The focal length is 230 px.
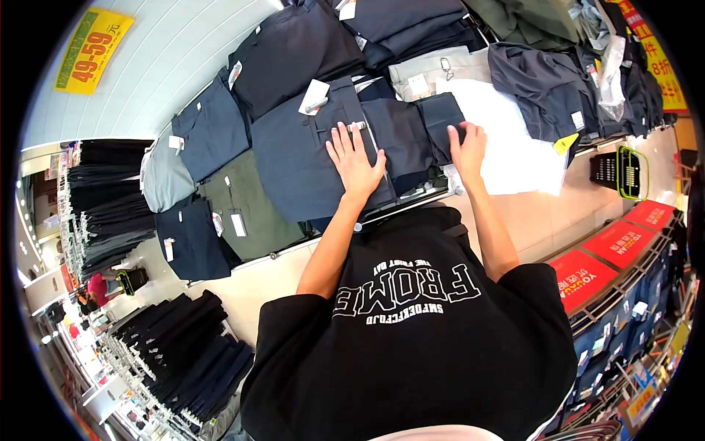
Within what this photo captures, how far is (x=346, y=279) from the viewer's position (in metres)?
0.378

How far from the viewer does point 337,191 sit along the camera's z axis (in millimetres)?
505

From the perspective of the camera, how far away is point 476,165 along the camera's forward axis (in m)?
0.429

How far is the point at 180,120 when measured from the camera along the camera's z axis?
22.20 inches

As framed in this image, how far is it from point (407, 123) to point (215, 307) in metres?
2.095

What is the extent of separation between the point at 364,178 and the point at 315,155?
0.129 m

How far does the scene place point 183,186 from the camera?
25.25 inches

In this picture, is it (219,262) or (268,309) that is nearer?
(268,309)

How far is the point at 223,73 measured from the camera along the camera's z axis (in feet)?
1.647

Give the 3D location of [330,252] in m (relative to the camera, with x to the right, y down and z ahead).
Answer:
(-0.058, 0.057, 0.422)

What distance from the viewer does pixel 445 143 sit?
19.77 inches

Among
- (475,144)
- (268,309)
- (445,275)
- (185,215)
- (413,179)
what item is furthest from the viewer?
(185,215)

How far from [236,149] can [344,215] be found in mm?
430

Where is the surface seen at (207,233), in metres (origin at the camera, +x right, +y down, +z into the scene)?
(-0.519, 0.037, 0.632)

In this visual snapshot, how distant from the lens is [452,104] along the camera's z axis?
47.3cm

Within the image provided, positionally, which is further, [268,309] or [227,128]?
[227,128]

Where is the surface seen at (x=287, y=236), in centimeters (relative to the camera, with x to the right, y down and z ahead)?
(-21.9, 4.3, 64.5)

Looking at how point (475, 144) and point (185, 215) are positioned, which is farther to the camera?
point (185, 215)

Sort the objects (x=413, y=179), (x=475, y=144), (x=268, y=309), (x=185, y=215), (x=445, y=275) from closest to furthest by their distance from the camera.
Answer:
1. (x=445, y=275)
2. (x=268, y=309)
3. (x=475, y=144)
4. (x=413, y=179)
5. (x=185, y=215)

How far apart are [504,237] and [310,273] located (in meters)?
0.385

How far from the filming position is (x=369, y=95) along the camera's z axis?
1.533ft

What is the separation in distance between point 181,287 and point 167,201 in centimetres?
194.7

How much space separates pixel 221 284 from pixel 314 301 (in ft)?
6.127
